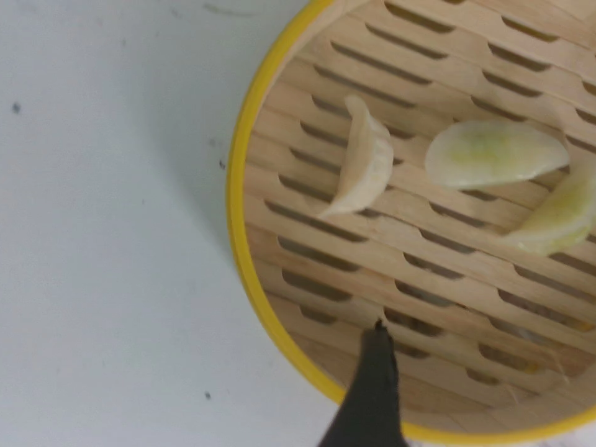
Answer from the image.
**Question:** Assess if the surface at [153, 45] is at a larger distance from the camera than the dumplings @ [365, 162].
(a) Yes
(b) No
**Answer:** a

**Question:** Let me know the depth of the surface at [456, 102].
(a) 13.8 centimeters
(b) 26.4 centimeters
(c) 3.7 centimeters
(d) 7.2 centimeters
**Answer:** b

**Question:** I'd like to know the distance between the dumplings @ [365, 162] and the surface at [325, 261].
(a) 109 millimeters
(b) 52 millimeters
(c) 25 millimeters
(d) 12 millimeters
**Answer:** b

